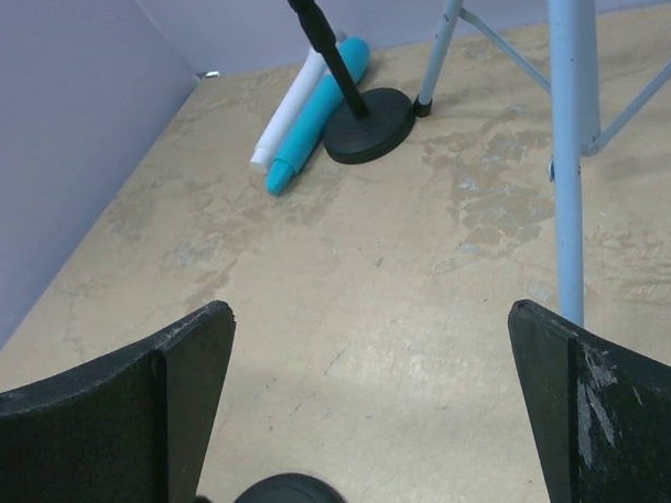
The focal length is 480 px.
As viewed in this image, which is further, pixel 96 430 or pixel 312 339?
pixel 312 339

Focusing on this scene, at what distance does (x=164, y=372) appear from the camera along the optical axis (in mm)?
105

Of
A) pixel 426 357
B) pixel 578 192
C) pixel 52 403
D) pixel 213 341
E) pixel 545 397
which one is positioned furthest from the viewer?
pixel 426 357

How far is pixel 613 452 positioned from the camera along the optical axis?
82mm

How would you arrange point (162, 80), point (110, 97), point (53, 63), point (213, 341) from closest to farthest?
point (213, 341) → point (53, 63) → point (110, 97) → point (162, 80)

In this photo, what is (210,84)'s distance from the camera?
2.665ft

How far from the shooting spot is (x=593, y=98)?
12.34 inches

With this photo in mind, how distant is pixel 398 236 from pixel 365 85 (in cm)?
26.1

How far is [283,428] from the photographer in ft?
1.225

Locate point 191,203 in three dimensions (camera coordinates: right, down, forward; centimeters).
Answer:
(-18.0, -6.1, 62.2)

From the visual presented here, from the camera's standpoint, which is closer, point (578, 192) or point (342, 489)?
point (578, 192)

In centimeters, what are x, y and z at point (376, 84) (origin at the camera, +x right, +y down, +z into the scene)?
(5.2, -20.8, 59.6)

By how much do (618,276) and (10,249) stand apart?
0.713 meters

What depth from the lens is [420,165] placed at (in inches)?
18.69

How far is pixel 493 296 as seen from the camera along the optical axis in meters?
0.355

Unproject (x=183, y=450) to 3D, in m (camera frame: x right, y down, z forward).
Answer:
(-0.036, 0.047, 0.115)

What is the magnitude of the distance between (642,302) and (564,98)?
165 mm

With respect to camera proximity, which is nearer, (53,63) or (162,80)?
(53,63)

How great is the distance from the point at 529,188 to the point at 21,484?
40.1 cm

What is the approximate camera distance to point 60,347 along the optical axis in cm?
56.8

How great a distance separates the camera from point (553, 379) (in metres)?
0.110

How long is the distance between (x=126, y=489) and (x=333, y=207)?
41.8 centimetres

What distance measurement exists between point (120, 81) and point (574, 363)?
0.830 metres
